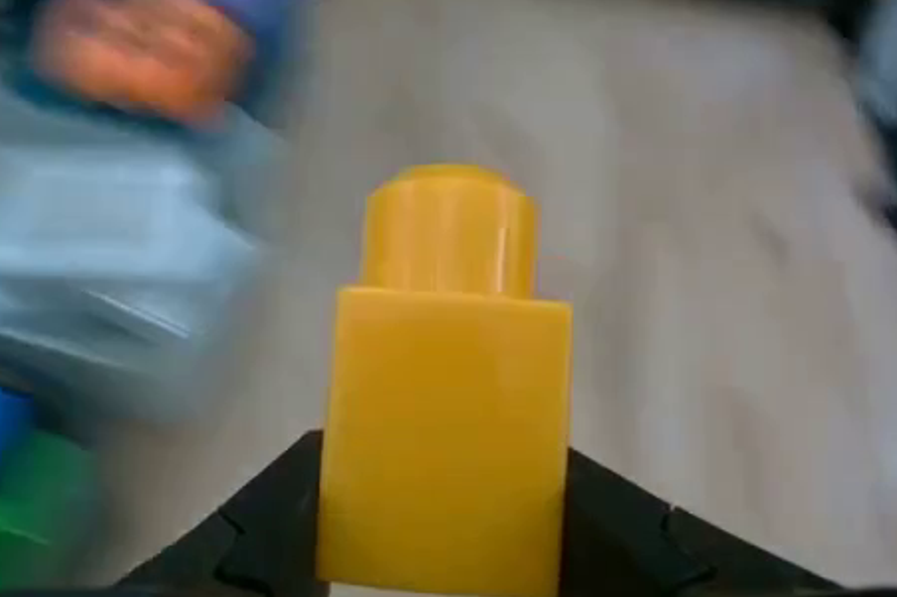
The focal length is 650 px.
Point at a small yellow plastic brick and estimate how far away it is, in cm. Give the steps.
Position in the image: (445, 429)
Edges: (435, 592), (464, 167)
Span in the image = √((464 - 435)² + (592 - 167)²) = 426 px
Actual span ≈ 6.0 cm
Distance = focal length · actual span / span in the image = 650 · 6.0 / 426 = 9.2 cm
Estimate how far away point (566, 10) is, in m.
0.483
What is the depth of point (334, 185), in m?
0.375
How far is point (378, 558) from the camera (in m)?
0.082
